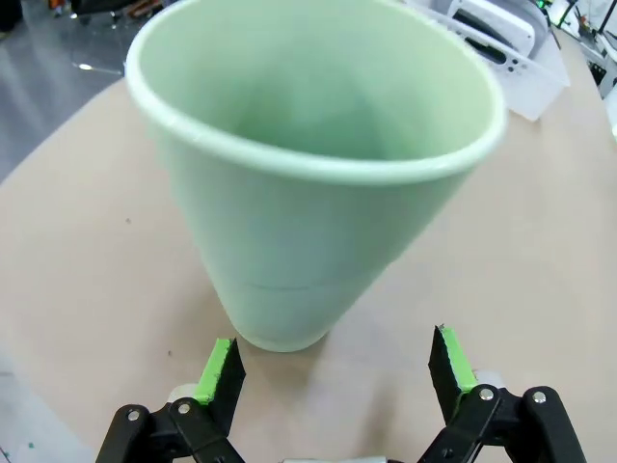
**Question:** Which one is less deep in the scene, the surface at (568, 210) or the surface at (572, 102)? Tell me briefly.
**Answer:** Going with the surface at (568, 210).

**Question:** Which one is less deep in the scene, the surface at (49, 183) or the surface at (440, 367)? Tell me briefly.
**Answer:** Going with the surface at (440, 367).

**Question:** Which one is less deep in the scene, the surface at (186, 229) or the surface at (414, 449)? Tell me briefly.
**Answer:** Going with the surface at (414, 449).

**Question:** How far would I have to move to get from the surface at (186, 229) to the surface at (270, 122) in a straight line, in mm? Tell me briefly.
**Answer:** Around 112 millimetres.

**Question:** How far away from the viewer does the surface at (270, 122) sit, in mm? Tell me briefly.
**Answer:** Its depth is about 139 millimetres.

**Question:** Report the point-to-point distance between the surface at (414, 449) and the surface at (440, 367). Give it in mm. Tell me briefly.
**Answer:** ~79 millimetres

**Question:** How far do you reckon the surface at (568, 210) is from the surface at (49, 183), in mm? Tell me briefly.
**Answer:** Roughly 473 millimetres.

